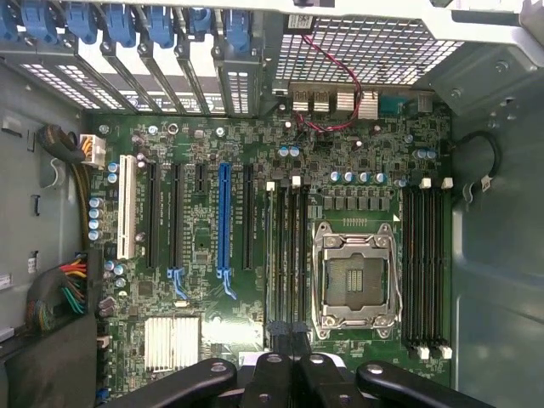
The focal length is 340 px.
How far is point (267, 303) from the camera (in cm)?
29.2
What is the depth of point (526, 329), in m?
0.224
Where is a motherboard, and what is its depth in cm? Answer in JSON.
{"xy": [239, 225], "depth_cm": 29.4}
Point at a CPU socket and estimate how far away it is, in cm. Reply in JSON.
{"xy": [355, 293], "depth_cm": 29.6}
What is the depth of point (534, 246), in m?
0.219
